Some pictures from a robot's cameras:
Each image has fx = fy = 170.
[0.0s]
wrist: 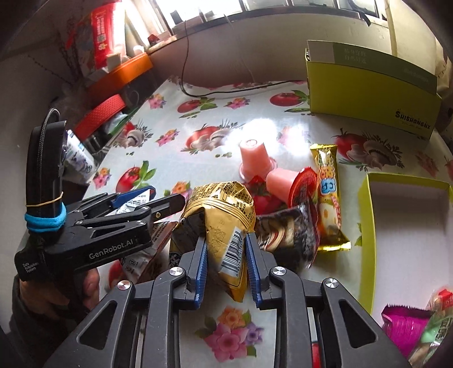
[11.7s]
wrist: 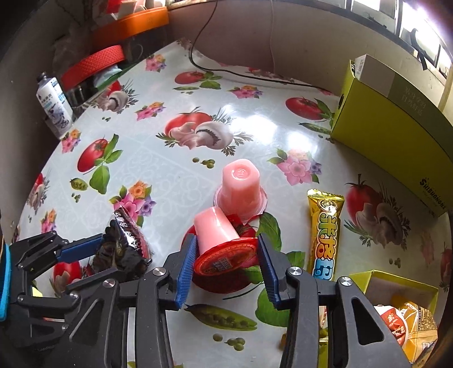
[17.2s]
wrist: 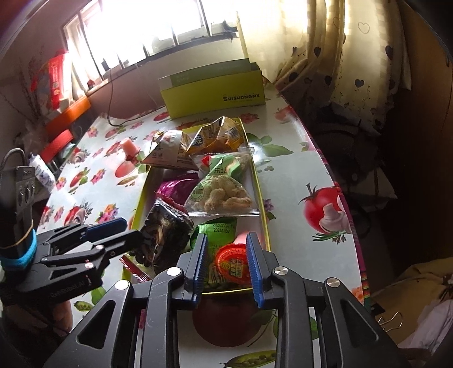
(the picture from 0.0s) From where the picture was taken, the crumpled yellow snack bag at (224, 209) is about 11 cm away.
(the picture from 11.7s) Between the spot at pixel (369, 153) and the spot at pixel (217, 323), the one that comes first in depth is the spot at pixel (217, 323).
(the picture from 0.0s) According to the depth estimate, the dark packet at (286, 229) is 13 cm from the camera.
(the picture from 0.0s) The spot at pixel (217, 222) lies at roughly 10 cm from the camera.
